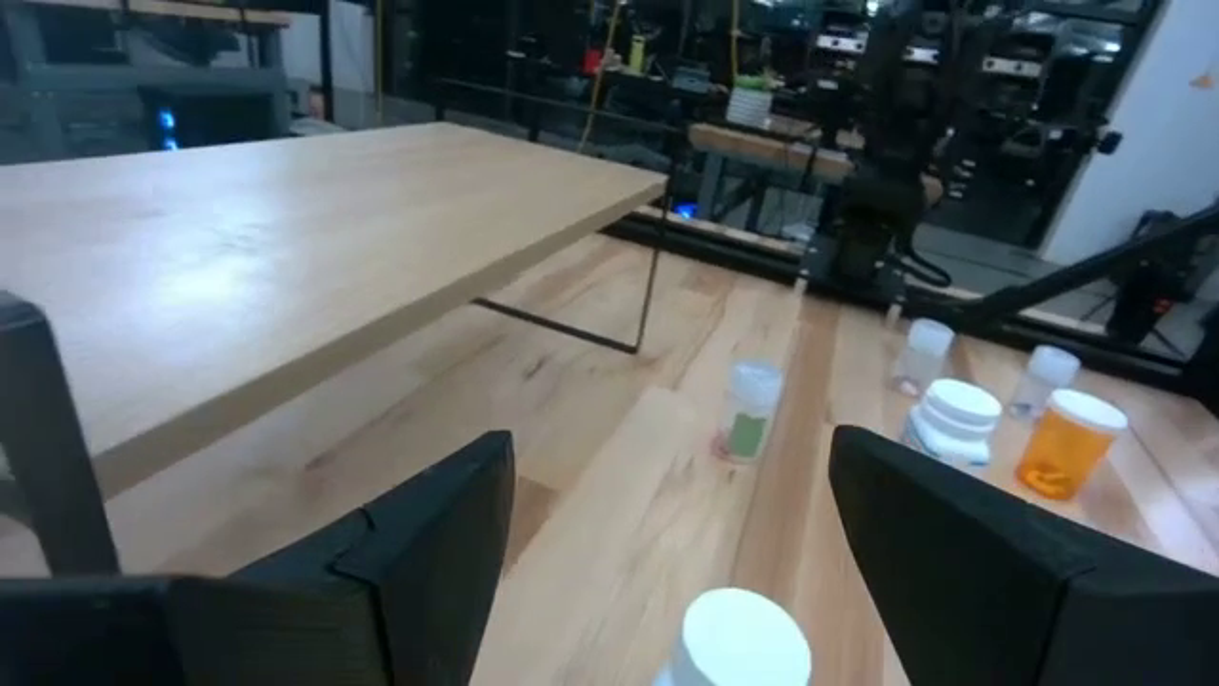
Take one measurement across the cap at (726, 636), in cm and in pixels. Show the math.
Physical span ≈ 3.8 cm
Edge pixels: (680, 636), (802, 636)
Span in the image = 802 − 680 = 122 px
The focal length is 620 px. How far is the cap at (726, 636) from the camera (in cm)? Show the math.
Depth = focal length × physical span / span in the image = 620 × 3.8 / 122 = 19.3 cm
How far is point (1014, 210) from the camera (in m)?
3.491
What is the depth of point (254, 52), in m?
3.267
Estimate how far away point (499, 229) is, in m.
0.279
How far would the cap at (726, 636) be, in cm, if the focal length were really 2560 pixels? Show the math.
Depth = focal length × physical span / span in the image = 2560 × 3.8 / 122 = 79.7 cm
